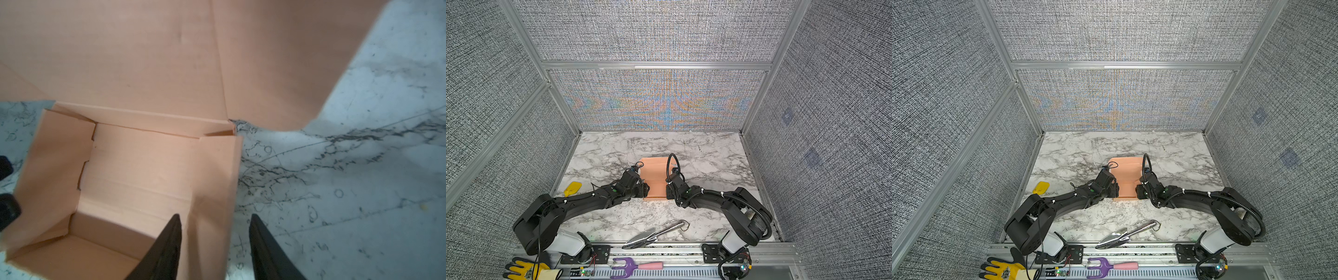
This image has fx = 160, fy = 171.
closer to viewer the spot at pixel (333, 174) vs the box at (135, 170):
the spot at pixel (333, 174)
the spot at pixel (78, 264) camera depth:
116 mm
the spot at pixel (37, 198) depth estimate:
118 mm
the spot at pixel (289, 229) distance from viewpoint:
114 mm
depth to the spot at pixel (401, 127):
111 mm
